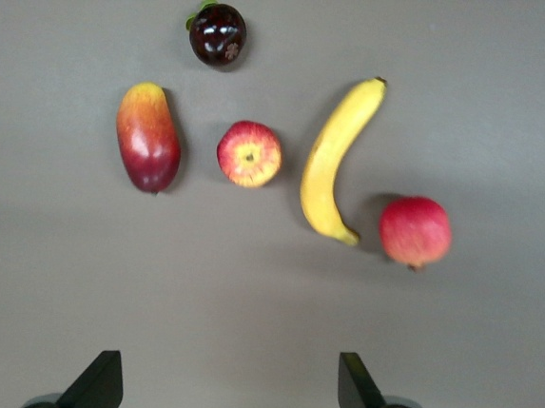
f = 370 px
Input: At which pixel can you see an apple, and how far away, in mm? Answer 'absent' if you can't see it.
Output: (248, 152), 387 millimetres
Input: Locate a banana and estimate the distance from the camera (mm). Answer 'absent' if you can't see it.
Output: (332, 166), 412 millimetres
